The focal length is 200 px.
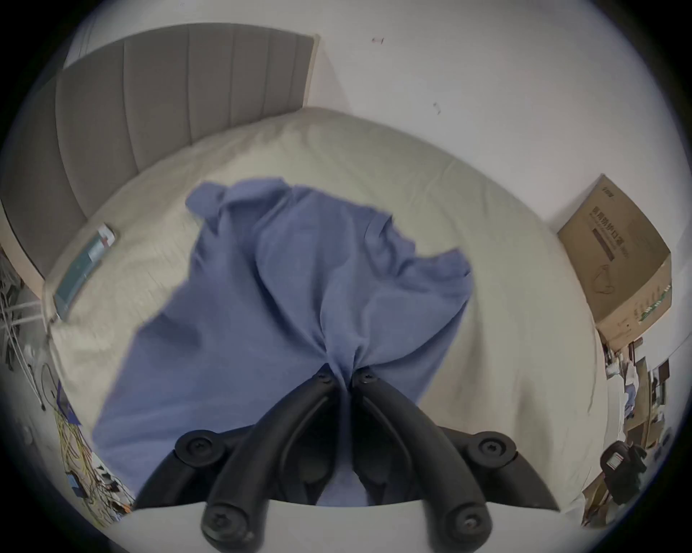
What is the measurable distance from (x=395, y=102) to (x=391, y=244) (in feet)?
2.808

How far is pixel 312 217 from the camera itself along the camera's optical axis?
22.6 centimetres

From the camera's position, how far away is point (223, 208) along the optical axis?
0.646 feet

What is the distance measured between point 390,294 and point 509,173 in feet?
3.314

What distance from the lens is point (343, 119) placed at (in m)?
0.645

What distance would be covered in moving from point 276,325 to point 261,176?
0.847 ft

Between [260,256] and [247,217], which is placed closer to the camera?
[260,256]

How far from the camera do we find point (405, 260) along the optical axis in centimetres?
22.8

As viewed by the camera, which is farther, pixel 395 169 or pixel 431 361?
pixel 395 169

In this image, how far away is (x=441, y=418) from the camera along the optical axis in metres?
0.151

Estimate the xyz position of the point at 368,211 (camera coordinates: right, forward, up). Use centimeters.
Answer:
(2.9, 26.4, 8.8)

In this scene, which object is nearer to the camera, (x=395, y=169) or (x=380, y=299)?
(x=380, y=299)

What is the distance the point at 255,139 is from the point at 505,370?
0.651 meters

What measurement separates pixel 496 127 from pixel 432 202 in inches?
28.25

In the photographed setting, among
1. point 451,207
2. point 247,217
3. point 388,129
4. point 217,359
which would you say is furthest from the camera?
point 388,129

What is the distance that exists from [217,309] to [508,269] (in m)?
0.455

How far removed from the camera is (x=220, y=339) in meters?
0.142

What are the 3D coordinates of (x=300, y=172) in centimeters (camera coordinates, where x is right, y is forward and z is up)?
(-8.0, 32.0, 18.1)

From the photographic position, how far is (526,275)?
329 millimetres

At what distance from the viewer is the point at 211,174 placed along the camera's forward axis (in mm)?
278

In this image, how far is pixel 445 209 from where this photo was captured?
0.368 metres

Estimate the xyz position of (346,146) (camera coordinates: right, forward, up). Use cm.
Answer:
(0.0, 44.4, 32.7)

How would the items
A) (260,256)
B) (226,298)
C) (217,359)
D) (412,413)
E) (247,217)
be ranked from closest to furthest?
(412,413) < (217,359) < (226,298) < (260,256) < (247,217)
